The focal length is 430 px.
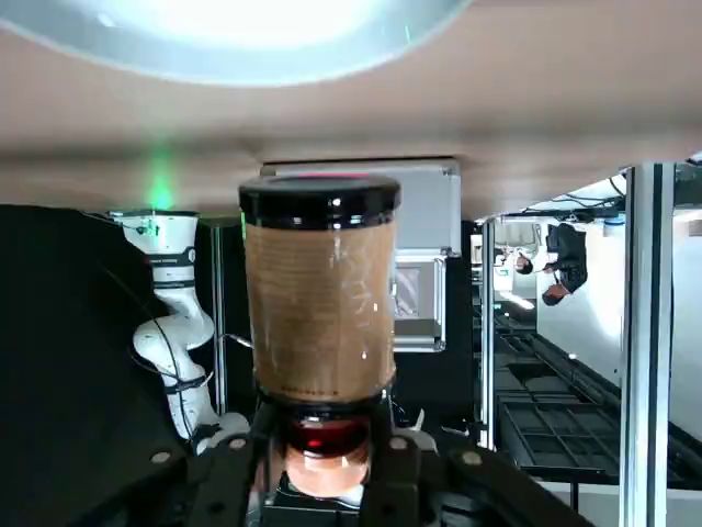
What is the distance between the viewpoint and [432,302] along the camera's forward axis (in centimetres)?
71.5

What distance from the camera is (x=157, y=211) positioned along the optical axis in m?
1.119

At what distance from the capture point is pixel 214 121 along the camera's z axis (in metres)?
0.359

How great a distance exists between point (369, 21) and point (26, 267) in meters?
1.052

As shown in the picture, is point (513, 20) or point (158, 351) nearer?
point (513, 20)

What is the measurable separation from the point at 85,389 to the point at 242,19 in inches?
45.23

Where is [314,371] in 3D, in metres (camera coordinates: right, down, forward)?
(-0.010, 0.026, 0.110)

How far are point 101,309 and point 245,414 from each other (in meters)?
0.917

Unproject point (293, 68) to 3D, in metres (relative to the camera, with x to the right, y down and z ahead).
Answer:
(-0.031, -0.104, 0.219)

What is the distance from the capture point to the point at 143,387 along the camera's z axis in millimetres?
1237

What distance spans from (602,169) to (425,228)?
1.014ft

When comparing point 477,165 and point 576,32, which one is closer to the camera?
point 576,32

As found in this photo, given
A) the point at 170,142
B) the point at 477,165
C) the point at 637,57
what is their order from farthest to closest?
1. the point at 477,165
2. the point at 170,142
3. the point at 637,57

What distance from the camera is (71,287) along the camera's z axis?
1031mm

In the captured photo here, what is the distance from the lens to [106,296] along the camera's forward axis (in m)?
1.113

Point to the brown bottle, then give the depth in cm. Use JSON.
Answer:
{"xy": [318, 312], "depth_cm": 10.6}

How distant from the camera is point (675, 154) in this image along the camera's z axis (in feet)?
1.665

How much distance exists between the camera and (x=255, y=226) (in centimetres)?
10.7
